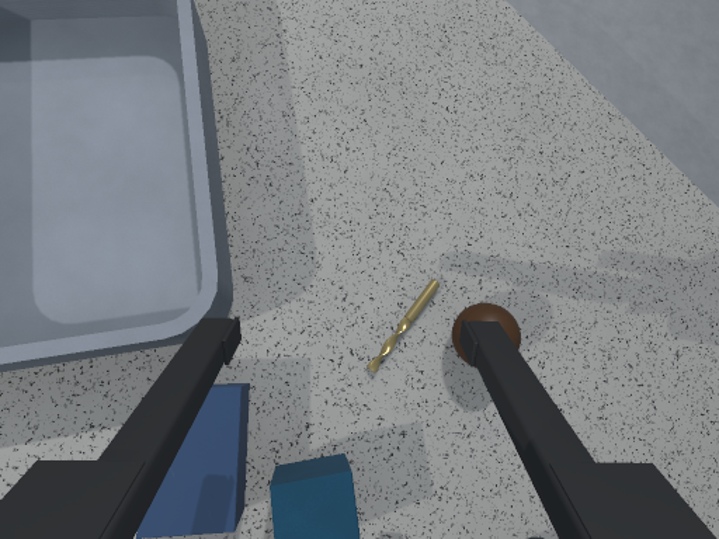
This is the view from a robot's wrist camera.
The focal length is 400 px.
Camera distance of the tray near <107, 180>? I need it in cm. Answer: Its depth is about 24.9cm.
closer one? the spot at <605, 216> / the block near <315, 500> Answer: The block near <315, 500> is closer to the camera.
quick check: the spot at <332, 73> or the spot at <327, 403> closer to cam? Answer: The spot at <327, 403>, by the look of it.
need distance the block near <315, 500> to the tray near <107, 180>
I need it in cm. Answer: 22.2cm
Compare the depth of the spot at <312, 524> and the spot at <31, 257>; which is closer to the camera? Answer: The spot at <312, 524> is closest.
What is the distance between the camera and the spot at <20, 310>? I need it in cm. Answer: Depth: 22.7cm.
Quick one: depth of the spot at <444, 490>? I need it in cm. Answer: Close to 23.8cm.
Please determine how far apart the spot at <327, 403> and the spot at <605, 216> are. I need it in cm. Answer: Best guess: 23.8cm.
